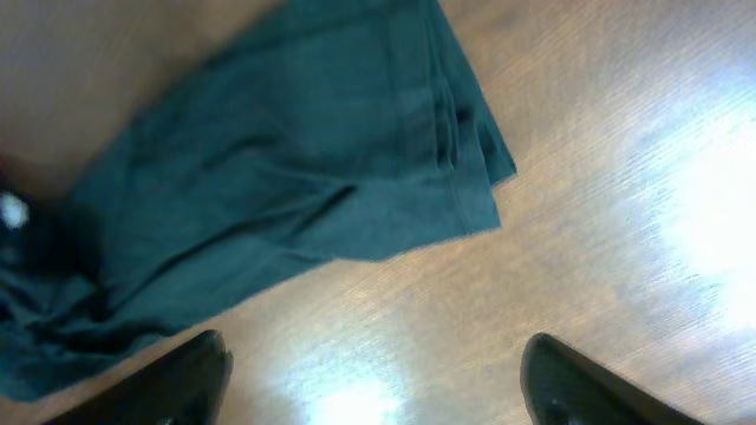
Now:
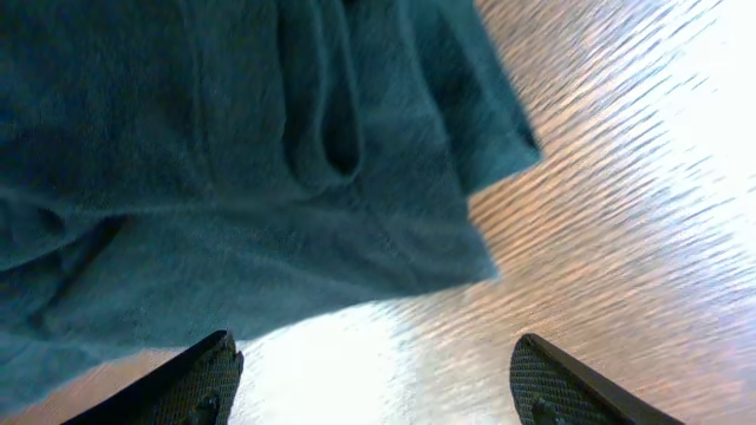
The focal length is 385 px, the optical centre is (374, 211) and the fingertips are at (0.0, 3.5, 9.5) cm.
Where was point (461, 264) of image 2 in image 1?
[489, 219]
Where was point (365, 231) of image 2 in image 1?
[450, 201]
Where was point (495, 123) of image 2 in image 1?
[500, 158]
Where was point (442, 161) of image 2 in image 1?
[482, 169]
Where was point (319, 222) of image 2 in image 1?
[429, 196]
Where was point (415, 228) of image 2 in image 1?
[474, 199]
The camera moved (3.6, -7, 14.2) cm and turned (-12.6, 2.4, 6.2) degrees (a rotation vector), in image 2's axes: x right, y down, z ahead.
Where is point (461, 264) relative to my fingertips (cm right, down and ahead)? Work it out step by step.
In image 1: (489, 219)
Lens distortion: small
With the camera's turn undone = (489, 219) rotated by (12.6, -2.4, -6.2) degrees = (470, 122)
Shift in y = 122 - 264 = -142 px
Pixels from centre = 122 - 211 = -89 px
Depth = (focal length * move down - pixels from centre * move ahead) / shift = (385 * (-7) - (-89) * 14.2) / (-142) = (-2695 - (-1263.8)) / (-142) = -1431.2 / (-142) = 10.1 cm
Right of the camera = (x - centre x) * depth / focal length = (461 - 374) * 10.1 / 385 = 2.3 cm
Down from the camera = (y - centre y) * depth / focal length = (264 - 211) * 10.1 / 385 = 1.4 cm
Offset = (right, down, depth) - fingertips = (2.3, 1.4, 10.1) - (0.0, 3.5, 9.5) = (2.3, -2.1, 0.6) cm
Is that point where the fingertips would close? maybe
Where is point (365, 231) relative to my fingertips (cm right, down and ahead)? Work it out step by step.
In image 1: (450, 201)
Lens distortion: small
With the camera's turn undone = (450, 201) rotated by (12.6, -2.4, -6.2) degrees = (429, 107)
Shift in y = 107 - 231 = -124 px
Pixels from centre = 107 - 211 = -104 px
Depth = (focal length * move down - pixels from centre * move ahead) / shift = (385 * (-7) - (-104) * 14.2) / (-124) = (-2695 - (-1476.8)) / (-124) = -1218.2 / (-124) = 9.8 cm
Right of the camera = (x - centre x) * depth / focal length = (365 - 374) * 9.8 / 385 = -0.2 cm
Down from the camera = (y - centre y) * depth / focal length = (231 - 211) * 9.8 / 385 = 0.5 cm
Offset = (right, down, depth) - fingertips = (-0.2, 0.5, 9.8) - (0.0, 3.5, 9.5) = (-0.2, -3.0, 0.3) cm
Is that point where the fingertips would close? no
